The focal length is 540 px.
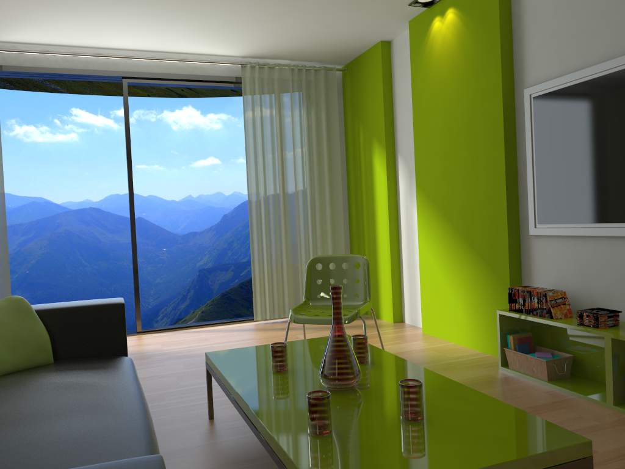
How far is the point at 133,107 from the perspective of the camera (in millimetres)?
10982

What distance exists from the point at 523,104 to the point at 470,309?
1.49 metres

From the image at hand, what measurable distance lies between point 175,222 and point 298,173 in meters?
6.32

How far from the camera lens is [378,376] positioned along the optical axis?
2242mm

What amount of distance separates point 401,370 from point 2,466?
148cm

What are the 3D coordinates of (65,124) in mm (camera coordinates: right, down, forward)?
(-4786, -2119, 10467)

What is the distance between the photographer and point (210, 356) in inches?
107

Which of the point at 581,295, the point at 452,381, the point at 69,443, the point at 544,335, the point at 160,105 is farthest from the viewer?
the point at 160,105

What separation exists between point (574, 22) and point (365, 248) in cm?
294

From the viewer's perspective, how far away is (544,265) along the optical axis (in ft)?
11.2

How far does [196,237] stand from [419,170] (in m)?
7.63

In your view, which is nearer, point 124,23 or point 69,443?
point 69,443

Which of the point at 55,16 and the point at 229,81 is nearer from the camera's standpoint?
the point at 55,16

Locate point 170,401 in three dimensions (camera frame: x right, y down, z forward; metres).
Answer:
(-0.82, 0.96, 3.13)

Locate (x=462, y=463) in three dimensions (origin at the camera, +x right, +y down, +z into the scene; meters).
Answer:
(0.40, 0.60, 1.43)

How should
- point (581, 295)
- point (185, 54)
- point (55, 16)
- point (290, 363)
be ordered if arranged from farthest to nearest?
point (185, 54)
point (55, 16)
point (581, 295)
point (290, 363)

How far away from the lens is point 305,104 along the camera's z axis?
18.2ft

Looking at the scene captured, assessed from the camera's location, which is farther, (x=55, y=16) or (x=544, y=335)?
(x=55, y=16)

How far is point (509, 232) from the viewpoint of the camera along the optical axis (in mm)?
3574

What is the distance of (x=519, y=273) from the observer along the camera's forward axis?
11.8ft

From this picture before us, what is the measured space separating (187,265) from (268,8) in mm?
7917

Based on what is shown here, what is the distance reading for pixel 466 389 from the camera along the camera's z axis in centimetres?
202

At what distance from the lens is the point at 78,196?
10.6m
